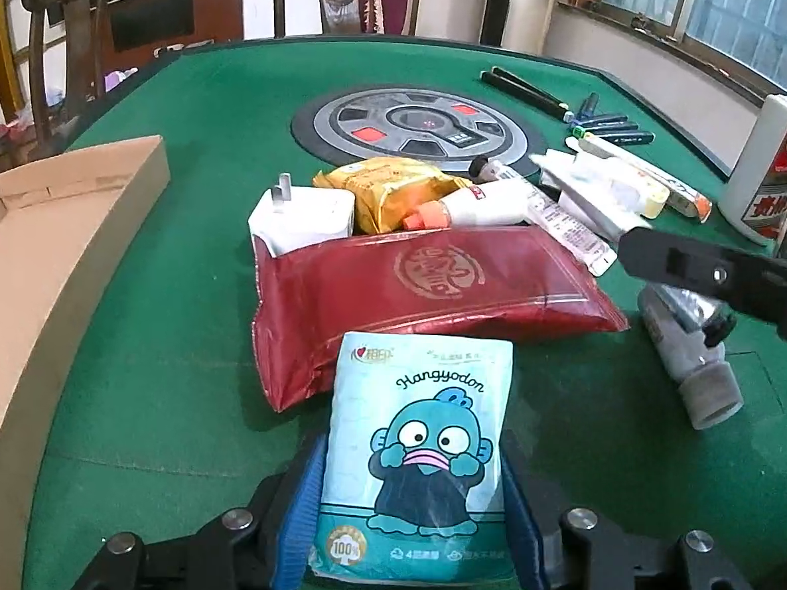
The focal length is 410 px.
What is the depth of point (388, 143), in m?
0.297
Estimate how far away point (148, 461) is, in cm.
12.9
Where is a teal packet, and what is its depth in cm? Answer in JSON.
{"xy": [413, 496], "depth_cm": 9.9}
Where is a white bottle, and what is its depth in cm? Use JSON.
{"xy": [708, 388], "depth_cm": 14.7}
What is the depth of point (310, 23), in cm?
169.3
